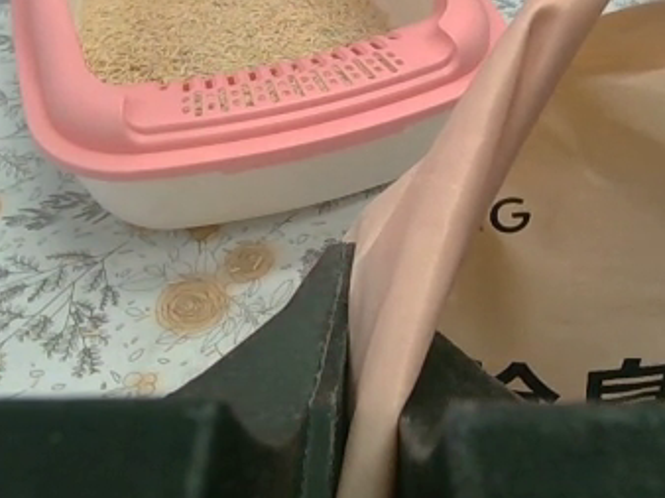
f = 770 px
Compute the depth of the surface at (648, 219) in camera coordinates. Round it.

14 cm

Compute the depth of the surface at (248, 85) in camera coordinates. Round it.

41 cm

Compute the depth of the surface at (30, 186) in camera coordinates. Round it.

49 cm

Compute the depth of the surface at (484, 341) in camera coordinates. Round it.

15 cm

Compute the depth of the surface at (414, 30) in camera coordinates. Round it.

43 cm

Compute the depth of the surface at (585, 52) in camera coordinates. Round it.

12 cm

